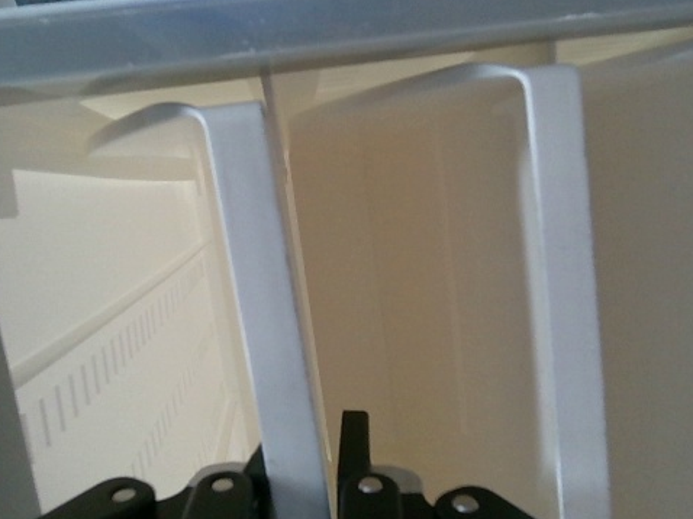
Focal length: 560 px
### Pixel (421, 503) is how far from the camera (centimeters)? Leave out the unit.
11.8

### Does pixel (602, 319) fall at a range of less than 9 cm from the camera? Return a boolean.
false

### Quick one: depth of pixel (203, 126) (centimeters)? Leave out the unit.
11.2

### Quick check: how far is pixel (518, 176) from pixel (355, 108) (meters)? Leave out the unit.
0.049

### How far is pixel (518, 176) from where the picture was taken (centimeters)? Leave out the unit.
13.2

